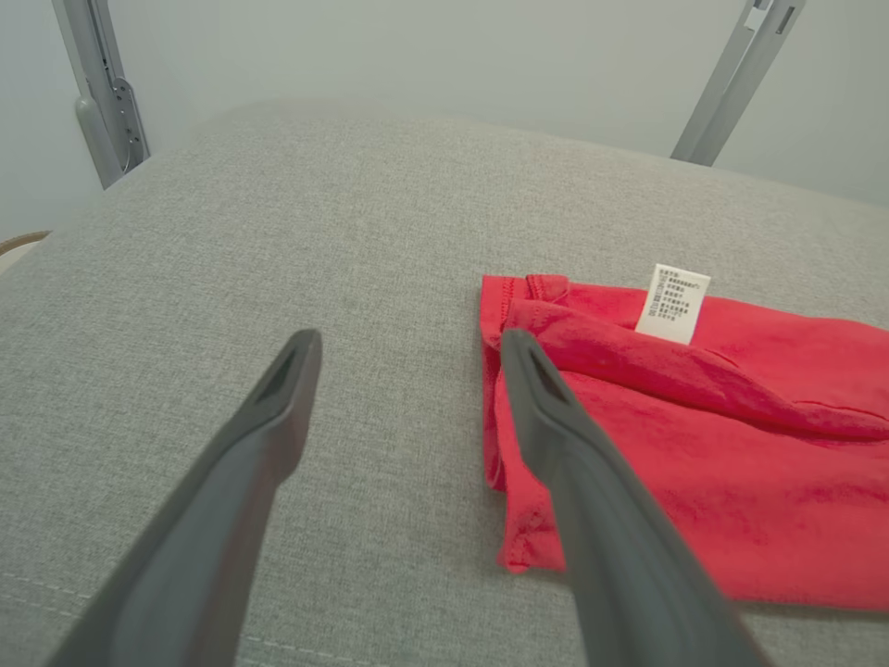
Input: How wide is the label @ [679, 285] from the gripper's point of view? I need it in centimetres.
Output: 2.4 centimeters.
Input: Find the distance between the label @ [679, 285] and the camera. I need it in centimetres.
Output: 19.6 centimeters.
